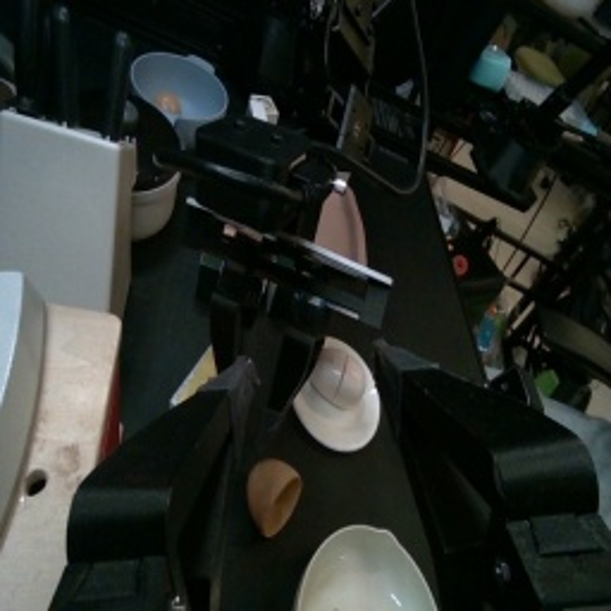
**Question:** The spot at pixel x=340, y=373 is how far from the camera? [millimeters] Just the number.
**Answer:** 350

